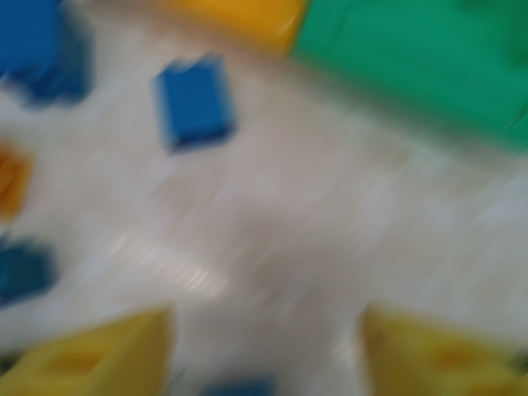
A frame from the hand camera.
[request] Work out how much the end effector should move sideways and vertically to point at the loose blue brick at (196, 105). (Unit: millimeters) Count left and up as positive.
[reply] +34, +46
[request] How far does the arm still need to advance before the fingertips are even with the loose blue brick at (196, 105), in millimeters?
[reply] 97
